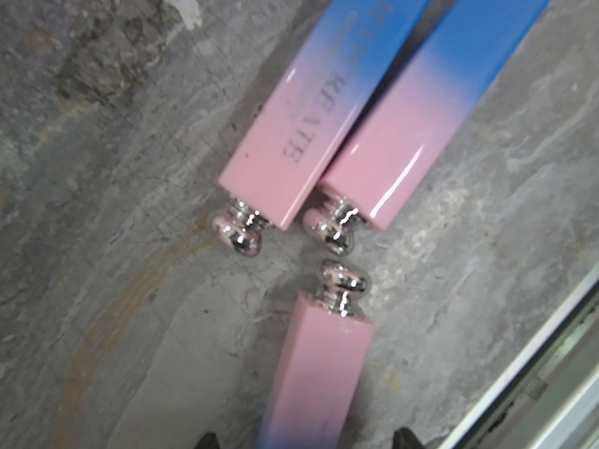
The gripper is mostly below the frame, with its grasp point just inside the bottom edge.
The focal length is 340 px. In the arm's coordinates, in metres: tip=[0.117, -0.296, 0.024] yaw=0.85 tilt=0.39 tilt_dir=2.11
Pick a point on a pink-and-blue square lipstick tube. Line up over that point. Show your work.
Pink-and-blue square lipstick tube: at (387, 156)
Spot straight below the gripper: (307, 443)
Gap right in the picture ≈ 0.020 m
Gap up in the picture ≈ 0.073 m
Picture right, in the arm's axes = (cos(yaw), sin(yaw)) = (cos(0.85), sin(0.85)) = (0.660, 0.751)
Picture up, in the arm's axes = (-sin(yaw), cos(yaw)) = (-0.751, 0.660)
Move = gap right · picture right + gap up · picture up = 0.020 · (0.660, 0.751) + 0.073 · (-0.751, 0.660) = (-0.042, 0.063) m
Target = tip + move = (0.117, -0.296) + (-0.042, 0.063) = (0.075, -0.233) m
Length of the move = √((-0.042)² + 0.063²) = 0.076 m
Already lined up (within 0.02 m)? 0.076 ≥ 0.02, so no
